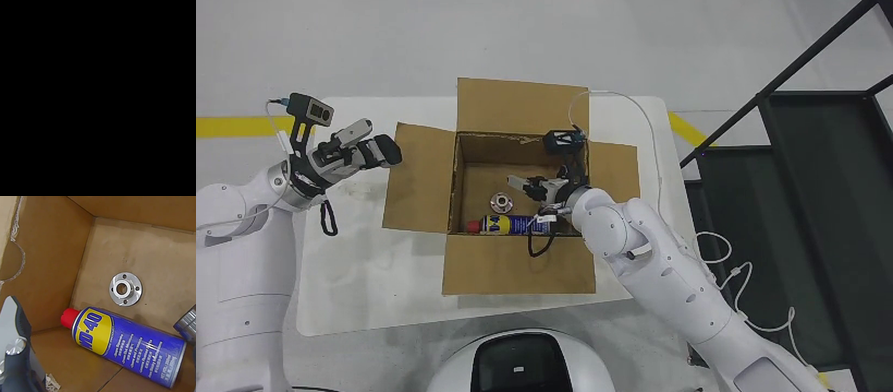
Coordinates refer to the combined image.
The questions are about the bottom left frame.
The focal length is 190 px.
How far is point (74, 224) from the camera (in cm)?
30.8
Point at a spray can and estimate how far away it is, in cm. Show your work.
Location: (127, 348)
Opposite edges: (72, 324), (180, 365)
Size in pixels = √((180 − 72)² + (365 − 324)²) = 116 px
Real size ≈ 16.2 cm
Depth = focal length × real size ÷ size in pixels = 190 × 16.2 ÷ 116 = 26.5 cm
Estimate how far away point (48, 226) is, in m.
0.265
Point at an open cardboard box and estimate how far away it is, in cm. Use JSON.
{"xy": [180, 212], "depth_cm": 22.3}
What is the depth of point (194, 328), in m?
0.239
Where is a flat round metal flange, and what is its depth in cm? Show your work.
Location: (125, 290)
Opposite edges: (125, 272), (125, 306)
Size in pixels = 306 − 272 = 34 px
Real size ≈ 5.9 cm
Depth = focal length × real size ÷ size in pixels = 190 × 5.9 ÷ 34 = 33.0 cm
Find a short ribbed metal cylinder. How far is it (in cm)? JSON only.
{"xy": [190, 321], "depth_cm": 24.1}
